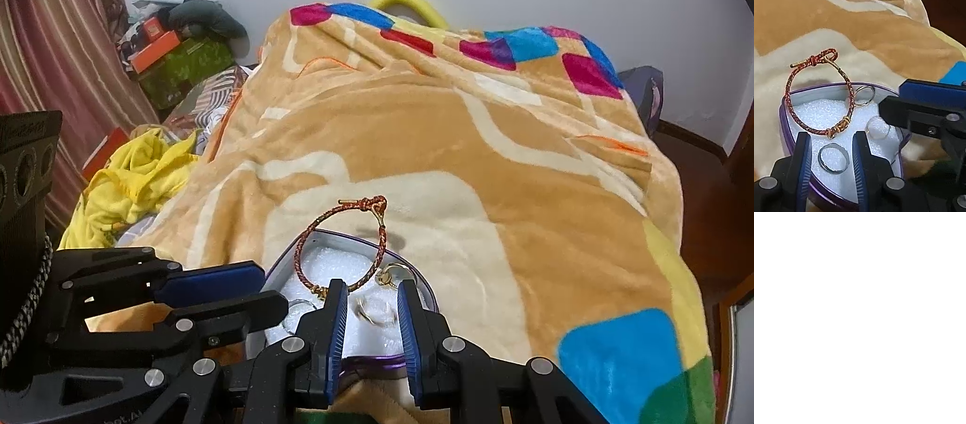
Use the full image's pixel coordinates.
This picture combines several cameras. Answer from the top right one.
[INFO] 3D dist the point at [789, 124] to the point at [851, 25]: 15.6 centimetres
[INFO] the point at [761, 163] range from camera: 15.3 centimetres
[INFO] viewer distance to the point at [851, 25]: 26.0 centimetres
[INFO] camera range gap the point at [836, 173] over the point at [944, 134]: 3.8 centimetres
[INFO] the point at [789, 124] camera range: 15.1 centimetres
